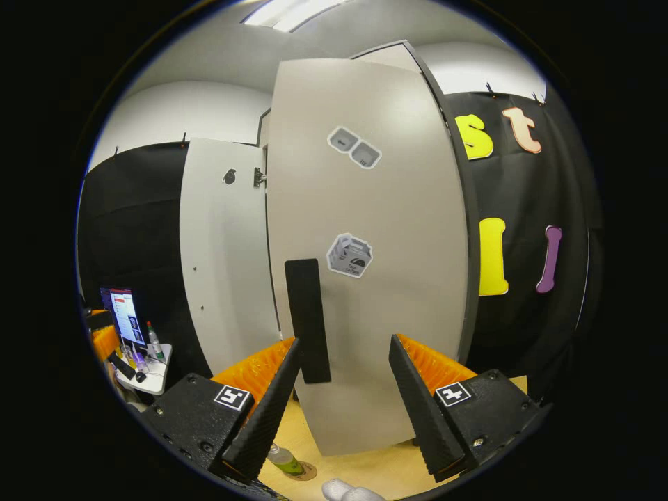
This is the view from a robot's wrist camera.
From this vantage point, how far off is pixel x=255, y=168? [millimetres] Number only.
534

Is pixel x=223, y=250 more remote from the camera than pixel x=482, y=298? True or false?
false

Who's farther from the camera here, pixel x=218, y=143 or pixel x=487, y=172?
pixel x=487, y=172

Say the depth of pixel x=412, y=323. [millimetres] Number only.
261

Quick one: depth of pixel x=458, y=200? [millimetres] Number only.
247

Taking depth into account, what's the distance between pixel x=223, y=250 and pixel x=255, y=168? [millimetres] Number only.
282

